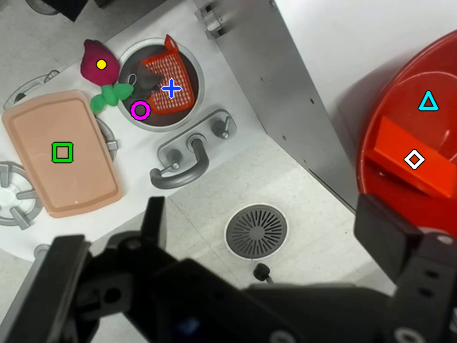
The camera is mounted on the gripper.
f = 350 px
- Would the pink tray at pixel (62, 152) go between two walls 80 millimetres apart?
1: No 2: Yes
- 1
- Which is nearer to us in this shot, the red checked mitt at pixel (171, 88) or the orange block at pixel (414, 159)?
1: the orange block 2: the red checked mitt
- 1
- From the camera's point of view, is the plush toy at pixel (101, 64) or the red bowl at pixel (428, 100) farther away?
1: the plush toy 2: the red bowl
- 1
